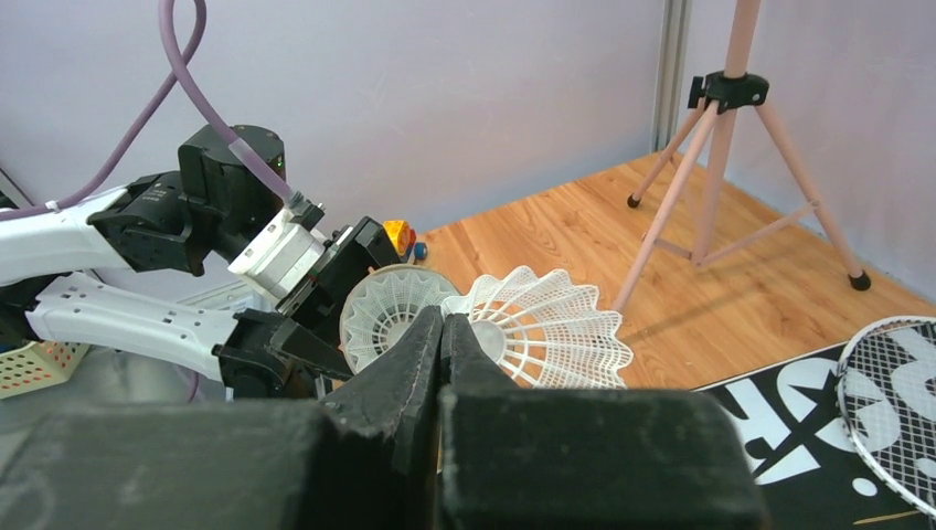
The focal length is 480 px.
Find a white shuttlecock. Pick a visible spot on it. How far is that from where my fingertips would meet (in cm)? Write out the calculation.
Where the fingertips would meet: pixel (444, 319), depth ≈ 14.9 cm
White shuttlecock: pixel (392, 320), depth ≈ 23.6 cm
Forward = object depth − fingertip depth = 23.6 − 14.9 = 8.7 cm
Right of the fingertips ≈ -2.9 cm
Down from the fingertips ≈ 1.1 cm
Straight-line distance = √(forward² + right² + down²) = √(8.7² + (-2.9)² + 1.1²) = 9.2 cm
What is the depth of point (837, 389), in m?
0.47
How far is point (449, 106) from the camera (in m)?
0.76
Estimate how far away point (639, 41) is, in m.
0.81
